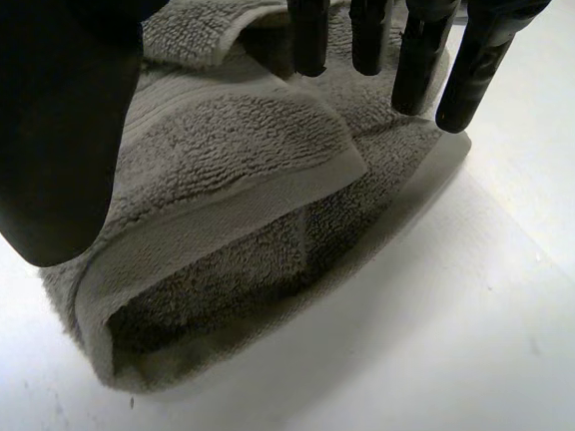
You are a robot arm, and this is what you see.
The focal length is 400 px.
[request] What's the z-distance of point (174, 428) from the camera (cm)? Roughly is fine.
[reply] Roughly 14 centimeters from the viewpoint.
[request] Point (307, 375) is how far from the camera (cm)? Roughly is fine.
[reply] Roughly 16 centimeters from the viewpoint.
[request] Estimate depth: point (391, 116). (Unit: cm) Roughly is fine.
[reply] Approximately 24 centimeters.
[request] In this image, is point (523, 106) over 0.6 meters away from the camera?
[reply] No.
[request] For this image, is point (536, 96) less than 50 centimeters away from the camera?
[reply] Yes.
